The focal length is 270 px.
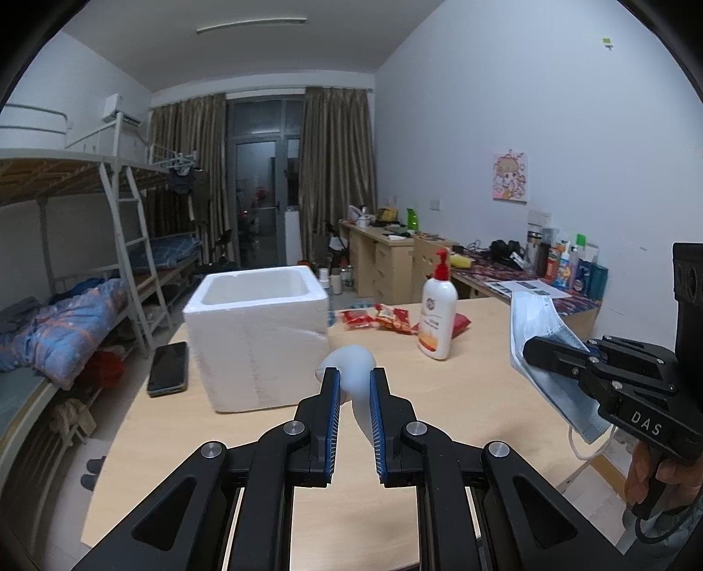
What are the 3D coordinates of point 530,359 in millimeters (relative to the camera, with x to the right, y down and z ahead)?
(116, 35, 148)

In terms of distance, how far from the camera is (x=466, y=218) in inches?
70.56

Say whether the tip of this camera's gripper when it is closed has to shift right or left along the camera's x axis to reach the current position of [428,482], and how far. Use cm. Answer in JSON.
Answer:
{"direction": "right", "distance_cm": 2.0}

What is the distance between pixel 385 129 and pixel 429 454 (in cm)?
373.4

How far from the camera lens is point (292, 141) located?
3.285 m

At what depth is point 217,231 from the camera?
329.2cm

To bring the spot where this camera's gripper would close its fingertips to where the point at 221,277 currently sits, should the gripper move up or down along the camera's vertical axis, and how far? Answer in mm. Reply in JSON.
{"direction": "up", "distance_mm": 81}

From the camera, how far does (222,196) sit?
3.157 m

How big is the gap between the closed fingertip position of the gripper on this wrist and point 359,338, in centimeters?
43.0

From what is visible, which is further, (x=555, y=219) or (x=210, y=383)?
(x=555, y=219)

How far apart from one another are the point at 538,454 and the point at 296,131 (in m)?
4.154

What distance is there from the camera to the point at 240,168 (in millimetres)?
3244

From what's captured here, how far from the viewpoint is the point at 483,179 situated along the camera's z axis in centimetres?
152.5

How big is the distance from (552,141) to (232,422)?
1.658 metres

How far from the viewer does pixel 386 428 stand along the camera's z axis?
82mm

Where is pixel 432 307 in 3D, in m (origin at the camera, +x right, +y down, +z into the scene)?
(0.137, 0.004, 0.459)

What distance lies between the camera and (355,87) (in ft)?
9.883

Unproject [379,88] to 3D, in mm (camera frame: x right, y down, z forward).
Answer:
(369, -3035, 2882)

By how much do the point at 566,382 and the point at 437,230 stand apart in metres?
2.258

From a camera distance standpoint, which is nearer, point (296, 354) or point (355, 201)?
point (296, 354)

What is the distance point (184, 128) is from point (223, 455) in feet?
13.971

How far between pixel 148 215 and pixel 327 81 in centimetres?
322.6

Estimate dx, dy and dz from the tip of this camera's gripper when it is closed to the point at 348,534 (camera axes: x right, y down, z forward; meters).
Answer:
(-0.005, 0.182, 0.058)

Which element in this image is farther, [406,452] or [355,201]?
[355,201]

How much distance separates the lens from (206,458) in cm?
6.3

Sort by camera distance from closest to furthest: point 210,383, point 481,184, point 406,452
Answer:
point 406,452, point 210,383, point 481,184

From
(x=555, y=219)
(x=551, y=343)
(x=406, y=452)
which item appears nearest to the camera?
(x=406, y=452)
